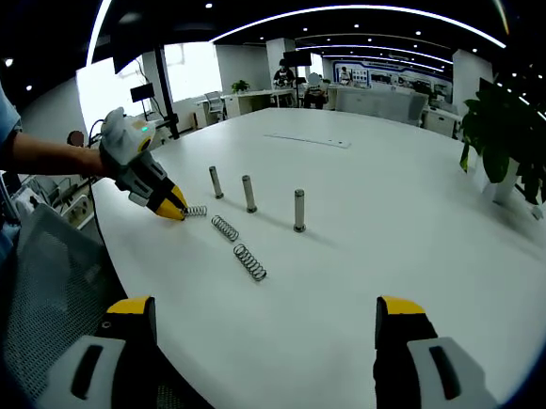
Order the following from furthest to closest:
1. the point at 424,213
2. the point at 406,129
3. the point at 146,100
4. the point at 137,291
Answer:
the point at 146,100 > the point at 406,129 > the point at 424,213 > the point at 137,291

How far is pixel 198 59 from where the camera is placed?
3.815 m

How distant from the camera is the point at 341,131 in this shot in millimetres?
651

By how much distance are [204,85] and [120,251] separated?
17.488 feet

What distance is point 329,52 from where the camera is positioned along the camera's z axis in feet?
17.477

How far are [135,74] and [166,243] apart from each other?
4.784 metres

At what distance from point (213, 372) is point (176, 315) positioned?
0.075 m

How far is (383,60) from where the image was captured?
451.1cm

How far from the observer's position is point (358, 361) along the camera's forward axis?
11.7 centimetres

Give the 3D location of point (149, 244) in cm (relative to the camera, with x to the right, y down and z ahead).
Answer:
(-19.0, 6.2, 25.9)

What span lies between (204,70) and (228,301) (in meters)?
5.560

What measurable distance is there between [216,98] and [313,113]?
3758mm

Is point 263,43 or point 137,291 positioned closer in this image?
point 137,291

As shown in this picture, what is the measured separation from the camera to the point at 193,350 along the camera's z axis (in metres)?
0.136

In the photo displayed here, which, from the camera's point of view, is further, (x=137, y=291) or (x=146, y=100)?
(x=146, y=100)

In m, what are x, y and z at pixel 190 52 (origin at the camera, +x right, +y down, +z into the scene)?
(-2.022, -3.848, 3.574)

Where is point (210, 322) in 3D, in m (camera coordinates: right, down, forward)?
(-0.060, 0.115, 0.162)

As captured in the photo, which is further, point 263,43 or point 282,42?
point 263,43

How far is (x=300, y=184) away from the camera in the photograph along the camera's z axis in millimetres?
361

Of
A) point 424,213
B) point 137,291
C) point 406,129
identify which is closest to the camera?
point 137,291

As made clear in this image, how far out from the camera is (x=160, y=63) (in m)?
0.753

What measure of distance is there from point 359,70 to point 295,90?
3.704 m

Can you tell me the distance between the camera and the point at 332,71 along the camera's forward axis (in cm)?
570.5
